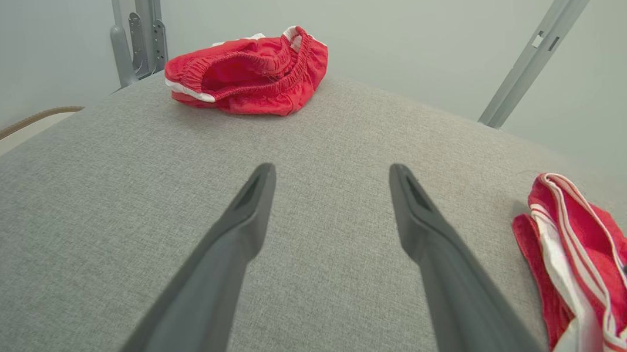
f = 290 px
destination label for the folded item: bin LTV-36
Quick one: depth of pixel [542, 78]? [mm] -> 646
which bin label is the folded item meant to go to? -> bin LTV-36
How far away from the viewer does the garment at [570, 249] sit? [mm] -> 210
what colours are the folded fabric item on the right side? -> red and white
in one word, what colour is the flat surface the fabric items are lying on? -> grey
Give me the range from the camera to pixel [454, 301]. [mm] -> 65
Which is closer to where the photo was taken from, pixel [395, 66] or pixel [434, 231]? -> pixel [434, 231]
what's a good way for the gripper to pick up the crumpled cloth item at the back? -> pinch a raised fold and lift
